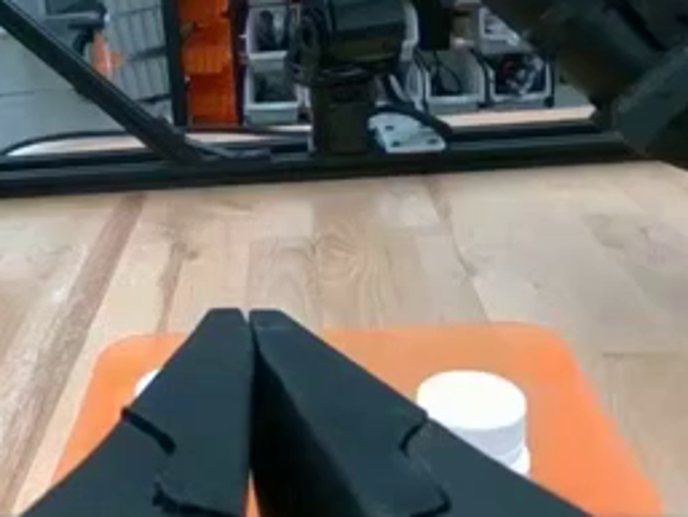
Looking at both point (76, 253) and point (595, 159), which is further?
point (595, 159)

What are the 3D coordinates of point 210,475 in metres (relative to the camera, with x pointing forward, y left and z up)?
(0.064, 0.010, -0.016)

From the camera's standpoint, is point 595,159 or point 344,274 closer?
point 344,274

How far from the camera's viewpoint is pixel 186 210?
0.704 m

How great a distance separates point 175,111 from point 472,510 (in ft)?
8.487

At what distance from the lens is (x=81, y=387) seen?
0.459m

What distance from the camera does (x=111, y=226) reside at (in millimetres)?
677

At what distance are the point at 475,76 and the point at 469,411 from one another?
2.299 metres

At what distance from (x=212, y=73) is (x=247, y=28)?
0.225m

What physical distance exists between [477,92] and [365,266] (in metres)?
2.018

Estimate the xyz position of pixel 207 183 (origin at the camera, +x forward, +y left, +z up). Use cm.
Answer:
(76.4, 12.2, 6.7)

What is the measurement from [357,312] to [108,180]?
32.6cm

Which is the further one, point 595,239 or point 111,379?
point 595,239

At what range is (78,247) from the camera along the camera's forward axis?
63.8cm

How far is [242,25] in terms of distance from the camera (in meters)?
2.524

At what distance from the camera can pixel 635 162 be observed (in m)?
0.777

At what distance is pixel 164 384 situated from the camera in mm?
80

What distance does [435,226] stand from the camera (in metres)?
0.658

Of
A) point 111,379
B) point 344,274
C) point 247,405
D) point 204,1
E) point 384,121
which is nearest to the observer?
point 247,405

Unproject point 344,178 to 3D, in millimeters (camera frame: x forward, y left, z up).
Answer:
(767, 3, 70)

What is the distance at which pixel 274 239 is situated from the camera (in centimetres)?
64.5

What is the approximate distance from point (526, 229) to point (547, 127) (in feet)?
0.652

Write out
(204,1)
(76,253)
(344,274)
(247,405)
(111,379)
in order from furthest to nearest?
(204,1) → (76,253) → (344,274) → (111,379) → (247,405)
